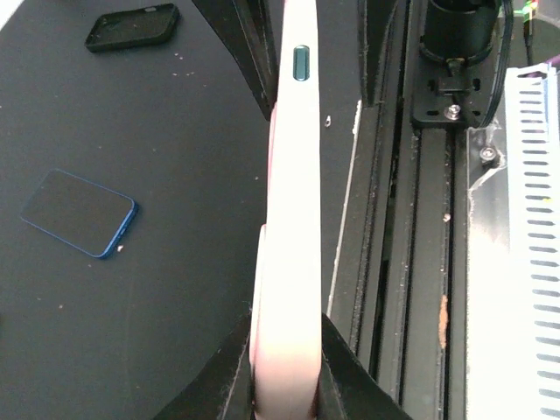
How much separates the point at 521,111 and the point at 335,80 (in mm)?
182

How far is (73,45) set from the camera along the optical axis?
55.0cm

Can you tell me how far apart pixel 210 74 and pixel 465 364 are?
1.341 ft

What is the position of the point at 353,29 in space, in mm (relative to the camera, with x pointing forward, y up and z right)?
(410, 220, 87)

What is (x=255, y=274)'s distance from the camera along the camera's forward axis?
12.05 inches

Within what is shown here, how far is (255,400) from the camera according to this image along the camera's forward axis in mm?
61

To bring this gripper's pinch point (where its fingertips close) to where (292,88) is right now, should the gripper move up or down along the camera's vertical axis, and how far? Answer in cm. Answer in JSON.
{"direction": "up", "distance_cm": 6.9}

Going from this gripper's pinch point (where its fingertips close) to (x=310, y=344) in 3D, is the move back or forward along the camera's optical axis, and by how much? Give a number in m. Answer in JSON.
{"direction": "back", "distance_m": 0.030}

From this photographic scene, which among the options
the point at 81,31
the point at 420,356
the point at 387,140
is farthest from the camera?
the point at 81,31

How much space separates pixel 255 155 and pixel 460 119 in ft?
0.655

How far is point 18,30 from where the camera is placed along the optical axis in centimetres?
61.6

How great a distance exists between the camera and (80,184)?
1.336 ft

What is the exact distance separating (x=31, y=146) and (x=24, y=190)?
73mm

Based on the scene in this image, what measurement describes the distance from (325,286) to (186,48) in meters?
0.382

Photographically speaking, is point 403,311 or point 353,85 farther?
point 353,85

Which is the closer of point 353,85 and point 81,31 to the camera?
point 353,85

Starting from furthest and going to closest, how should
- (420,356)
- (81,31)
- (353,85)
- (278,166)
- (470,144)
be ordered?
(81,31), (353,85), (470,144), (420,356), (278,166)

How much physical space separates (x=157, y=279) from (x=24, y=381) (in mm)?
152

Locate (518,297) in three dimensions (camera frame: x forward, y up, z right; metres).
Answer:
(0.247, -0.062, 0.173)

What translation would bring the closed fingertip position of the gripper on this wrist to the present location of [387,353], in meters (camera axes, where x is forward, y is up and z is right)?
(0.158, -0.072, 0.078)

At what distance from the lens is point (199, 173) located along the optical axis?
0.371 m

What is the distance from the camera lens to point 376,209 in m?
0.306

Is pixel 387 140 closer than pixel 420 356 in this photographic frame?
No

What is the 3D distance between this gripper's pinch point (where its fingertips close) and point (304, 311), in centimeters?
3.1

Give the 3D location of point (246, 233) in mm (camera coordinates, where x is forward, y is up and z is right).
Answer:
(326, -20, -33)

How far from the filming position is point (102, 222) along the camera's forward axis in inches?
14.71

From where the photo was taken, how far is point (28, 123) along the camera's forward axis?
487mm
